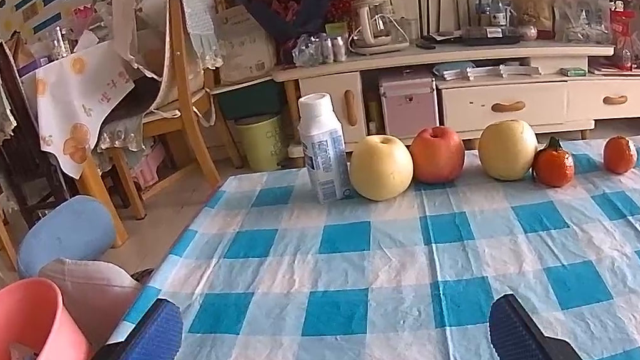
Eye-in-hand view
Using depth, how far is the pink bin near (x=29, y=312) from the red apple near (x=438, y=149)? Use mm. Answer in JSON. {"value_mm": 555}
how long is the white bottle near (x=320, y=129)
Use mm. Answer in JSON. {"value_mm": 137}
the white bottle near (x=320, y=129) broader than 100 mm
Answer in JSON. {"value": false}
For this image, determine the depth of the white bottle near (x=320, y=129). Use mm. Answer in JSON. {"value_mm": 452}
